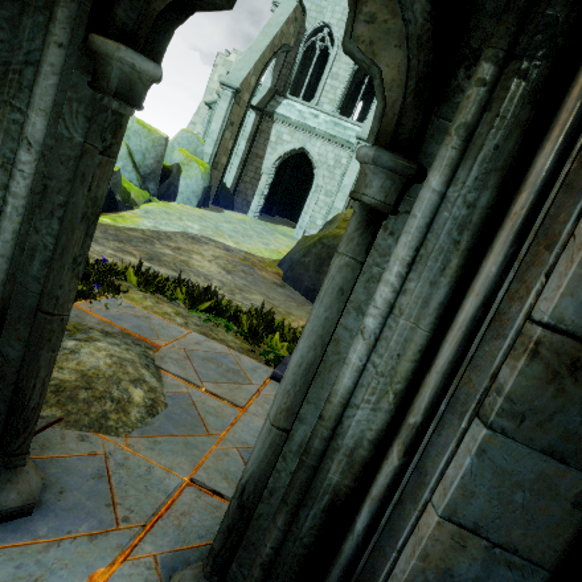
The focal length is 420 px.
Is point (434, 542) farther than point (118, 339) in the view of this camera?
No

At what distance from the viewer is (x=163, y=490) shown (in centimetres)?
267

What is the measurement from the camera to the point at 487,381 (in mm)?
1179

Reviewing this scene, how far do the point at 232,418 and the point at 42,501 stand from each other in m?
1.59

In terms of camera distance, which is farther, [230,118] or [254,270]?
[230,118]

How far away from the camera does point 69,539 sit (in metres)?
2.17

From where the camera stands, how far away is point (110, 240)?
900cm

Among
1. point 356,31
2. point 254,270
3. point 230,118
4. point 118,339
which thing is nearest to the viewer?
point 356,31

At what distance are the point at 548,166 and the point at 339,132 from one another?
2370 centimetres

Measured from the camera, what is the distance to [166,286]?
6.46 meters

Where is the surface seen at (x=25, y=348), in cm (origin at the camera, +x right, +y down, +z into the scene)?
(-120, 26, 200)

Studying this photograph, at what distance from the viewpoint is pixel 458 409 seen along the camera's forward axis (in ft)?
4.16

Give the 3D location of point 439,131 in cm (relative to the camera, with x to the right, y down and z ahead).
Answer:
(53, -56, 147)

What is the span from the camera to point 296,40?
23840 millimetres

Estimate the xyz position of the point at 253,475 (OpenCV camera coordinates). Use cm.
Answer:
(-16, 79, 182)

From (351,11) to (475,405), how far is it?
1.40 m

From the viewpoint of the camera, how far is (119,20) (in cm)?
164

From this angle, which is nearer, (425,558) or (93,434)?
(425,558)

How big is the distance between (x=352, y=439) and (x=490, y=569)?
21.9 inches

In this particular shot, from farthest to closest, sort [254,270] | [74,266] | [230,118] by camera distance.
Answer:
1. [230,118]
2. [254,270]
3. [74,266]

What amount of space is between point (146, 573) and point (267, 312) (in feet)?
16.2

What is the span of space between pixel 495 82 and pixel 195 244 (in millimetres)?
11131

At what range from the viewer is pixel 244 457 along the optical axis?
127 inches
